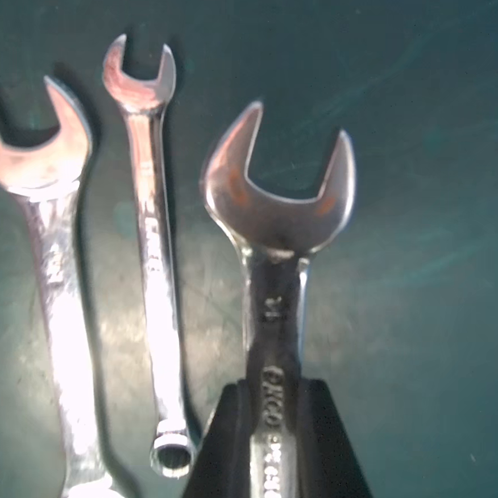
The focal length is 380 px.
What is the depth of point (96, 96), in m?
0.123
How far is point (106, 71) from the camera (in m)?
0.120
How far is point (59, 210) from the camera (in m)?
0.127
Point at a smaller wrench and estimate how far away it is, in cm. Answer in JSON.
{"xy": [142, 98], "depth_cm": 12.2}
